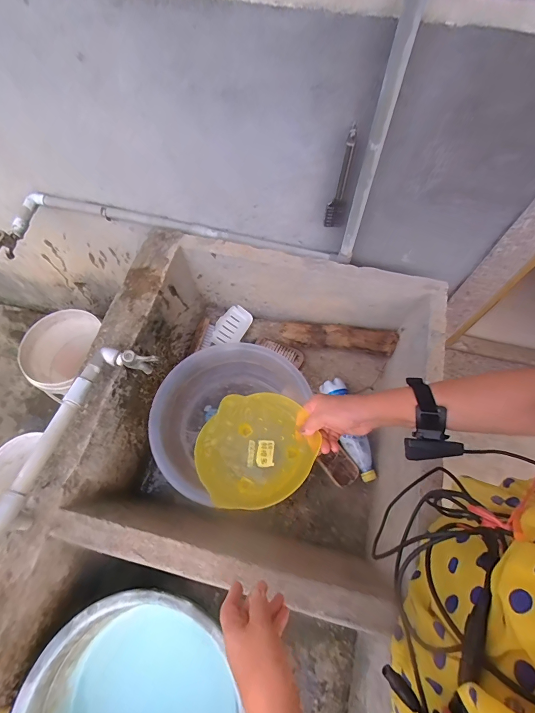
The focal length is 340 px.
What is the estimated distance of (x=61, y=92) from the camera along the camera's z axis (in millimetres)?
622

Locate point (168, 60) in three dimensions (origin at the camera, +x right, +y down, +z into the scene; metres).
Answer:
(-0.157, -0.470, 0.544)

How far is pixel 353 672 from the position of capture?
0.612 metres

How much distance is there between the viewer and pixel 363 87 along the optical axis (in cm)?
50.1

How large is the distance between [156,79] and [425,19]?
412 mm

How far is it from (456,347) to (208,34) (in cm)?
134.9

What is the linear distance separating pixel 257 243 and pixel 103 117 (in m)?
0.387

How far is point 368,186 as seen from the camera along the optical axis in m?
0.626

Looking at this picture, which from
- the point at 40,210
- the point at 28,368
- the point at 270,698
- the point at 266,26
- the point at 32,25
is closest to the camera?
the point at 270,698

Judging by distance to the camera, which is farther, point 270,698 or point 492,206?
point 492,206

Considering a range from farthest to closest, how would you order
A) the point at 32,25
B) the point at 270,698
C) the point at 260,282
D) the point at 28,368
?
the point at 28,368 → the point at 260,282 → the point at 32,25 → the point at 270,698

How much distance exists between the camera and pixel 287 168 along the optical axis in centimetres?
65.8

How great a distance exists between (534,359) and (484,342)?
0.203m

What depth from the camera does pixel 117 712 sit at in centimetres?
65.9

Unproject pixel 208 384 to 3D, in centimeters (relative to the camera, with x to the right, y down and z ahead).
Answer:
(-14.7, 6.9, 84.6)

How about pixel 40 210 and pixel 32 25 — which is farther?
pixel 40 210

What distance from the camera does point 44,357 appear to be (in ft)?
4.172

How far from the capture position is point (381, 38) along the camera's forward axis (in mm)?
451

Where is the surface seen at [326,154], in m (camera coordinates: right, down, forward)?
(0.104, -0.354, 0.599)

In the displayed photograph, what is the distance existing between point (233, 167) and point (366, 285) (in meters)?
0.376

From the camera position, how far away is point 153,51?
1.760ft

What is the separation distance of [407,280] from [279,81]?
45.0cm

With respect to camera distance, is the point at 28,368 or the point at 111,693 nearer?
the point at 111,693
